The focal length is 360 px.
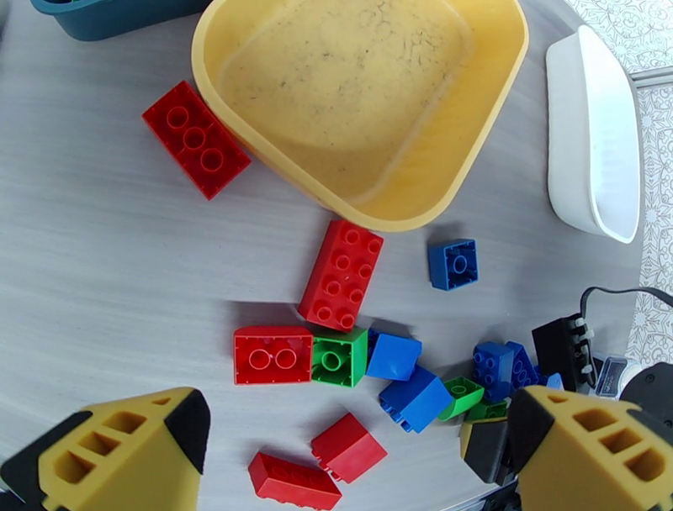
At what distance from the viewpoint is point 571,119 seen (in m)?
0.282

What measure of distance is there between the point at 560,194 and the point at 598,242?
166 mm

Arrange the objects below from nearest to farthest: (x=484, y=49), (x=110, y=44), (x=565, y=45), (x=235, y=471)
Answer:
(x=110, y=44) → (x=235, y=471) → (x=484, y=49) → (x=565, y=45)

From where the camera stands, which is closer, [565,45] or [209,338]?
[209,338]

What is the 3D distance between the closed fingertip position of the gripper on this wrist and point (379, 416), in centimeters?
18.6

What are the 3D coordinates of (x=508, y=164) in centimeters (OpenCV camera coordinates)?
(14.8, -7.7, 29.7)

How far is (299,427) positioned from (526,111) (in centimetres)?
35.5

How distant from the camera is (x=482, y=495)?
331mm

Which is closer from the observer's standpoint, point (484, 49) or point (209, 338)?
point (209, 338)

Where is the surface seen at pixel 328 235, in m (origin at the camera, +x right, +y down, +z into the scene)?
(-0.012, -0.007, 0.222)

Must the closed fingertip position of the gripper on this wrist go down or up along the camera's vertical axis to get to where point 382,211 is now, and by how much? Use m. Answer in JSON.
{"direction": "up", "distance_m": 0.068}

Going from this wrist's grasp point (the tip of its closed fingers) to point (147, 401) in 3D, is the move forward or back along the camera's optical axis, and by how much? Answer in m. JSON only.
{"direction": "back", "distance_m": 0.017}

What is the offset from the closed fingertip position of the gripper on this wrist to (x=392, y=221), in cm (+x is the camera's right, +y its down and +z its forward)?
(1.9, -6.1, 8.1)

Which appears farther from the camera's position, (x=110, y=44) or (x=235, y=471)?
(x=235, y=471)

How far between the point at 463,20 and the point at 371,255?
0.235 metres

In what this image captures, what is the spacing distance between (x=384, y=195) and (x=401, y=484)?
0.262 metres

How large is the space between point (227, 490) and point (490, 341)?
262mm

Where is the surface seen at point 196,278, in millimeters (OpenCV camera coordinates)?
(-90, 19, 195)

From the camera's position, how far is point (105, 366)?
170 millimetres

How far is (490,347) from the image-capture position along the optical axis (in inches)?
11.23

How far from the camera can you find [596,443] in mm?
52

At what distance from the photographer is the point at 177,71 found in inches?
7.03

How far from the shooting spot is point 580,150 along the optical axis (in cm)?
26.9

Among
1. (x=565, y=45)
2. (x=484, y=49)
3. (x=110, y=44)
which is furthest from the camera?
(x=565, y=45)

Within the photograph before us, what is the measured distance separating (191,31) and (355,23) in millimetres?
118

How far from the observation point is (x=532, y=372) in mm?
300

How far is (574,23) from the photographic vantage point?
1.226 ft
